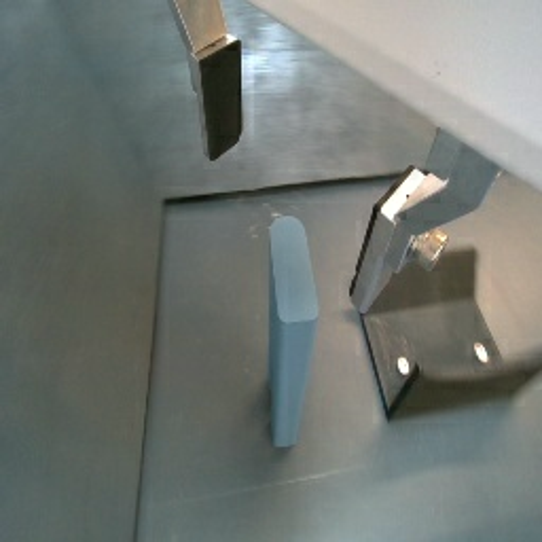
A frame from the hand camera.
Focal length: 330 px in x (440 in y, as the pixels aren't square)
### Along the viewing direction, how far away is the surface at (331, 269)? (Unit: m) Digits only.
0.360

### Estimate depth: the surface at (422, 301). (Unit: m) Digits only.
0.328

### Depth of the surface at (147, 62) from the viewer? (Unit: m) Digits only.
0.382

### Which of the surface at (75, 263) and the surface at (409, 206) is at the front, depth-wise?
surface at (409, 206)

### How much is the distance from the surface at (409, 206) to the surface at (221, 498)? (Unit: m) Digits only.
0.232

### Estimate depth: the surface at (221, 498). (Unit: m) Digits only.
0.257

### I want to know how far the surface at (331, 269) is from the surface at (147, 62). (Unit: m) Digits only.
0.277

